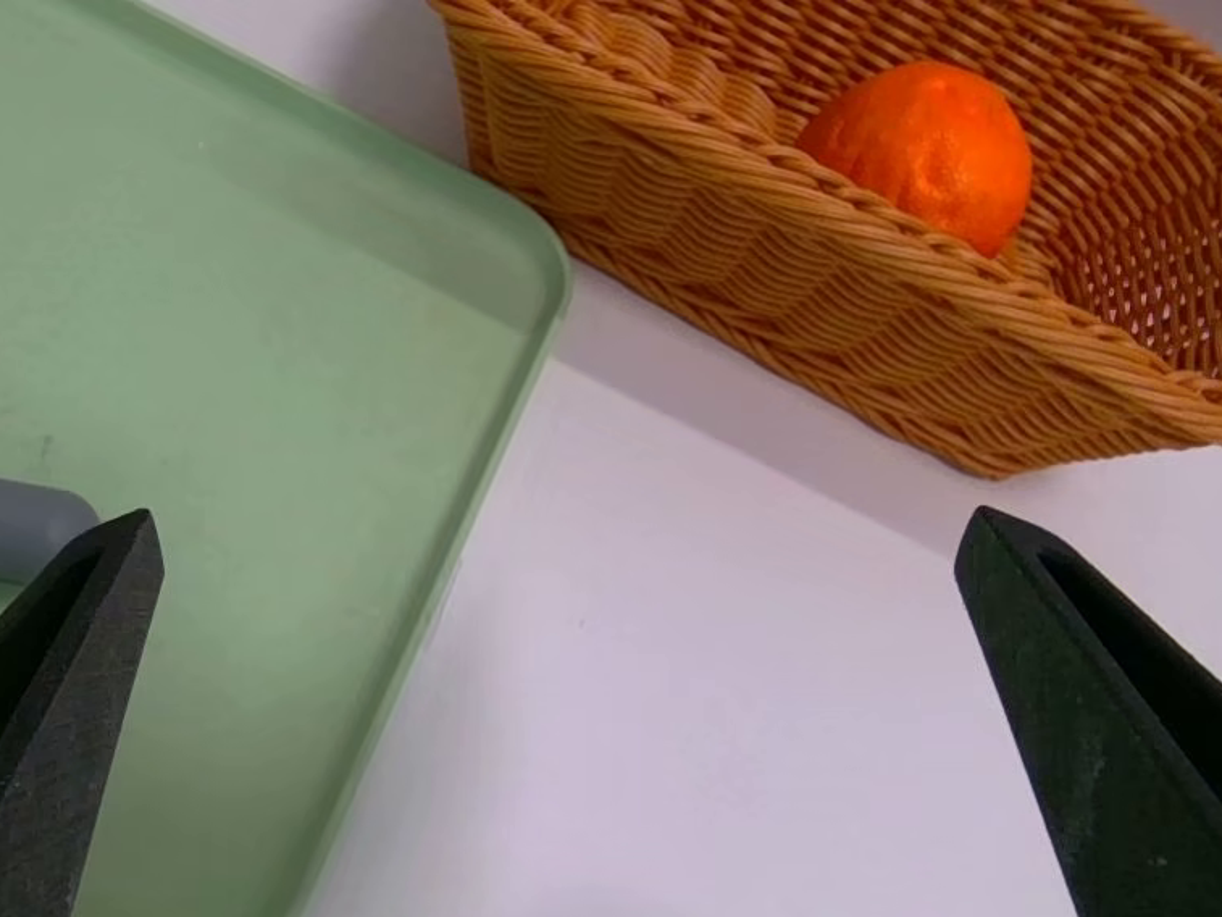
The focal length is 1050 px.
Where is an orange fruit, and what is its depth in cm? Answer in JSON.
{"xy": [919, 134], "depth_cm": 31.2}
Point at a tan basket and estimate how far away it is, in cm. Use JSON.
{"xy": [1121, 341], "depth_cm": 28.2}
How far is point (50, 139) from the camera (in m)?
0.31
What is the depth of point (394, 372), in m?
0.31
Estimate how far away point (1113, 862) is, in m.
0.09
